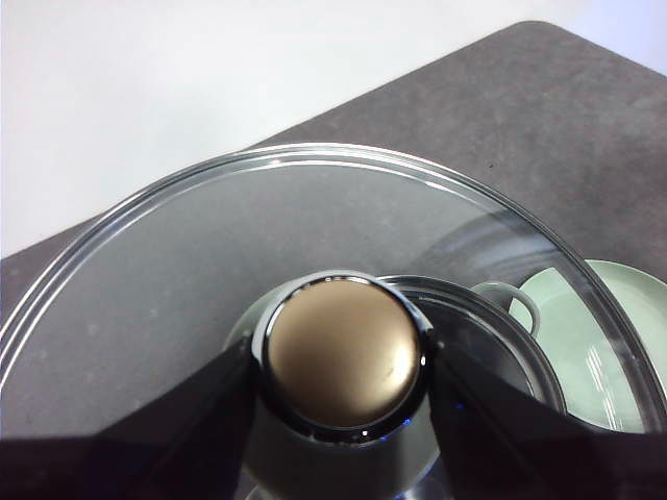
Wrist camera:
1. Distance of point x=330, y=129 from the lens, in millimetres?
820 mm
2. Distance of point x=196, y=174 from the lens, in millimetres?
186 mm
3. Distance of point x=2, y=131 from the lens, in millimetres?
570 mm
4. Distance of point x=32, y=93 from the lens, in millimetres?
561 mm
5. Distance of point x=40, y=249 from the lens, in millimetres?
700 mm
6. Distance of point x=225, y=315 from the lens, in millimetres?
572 mm
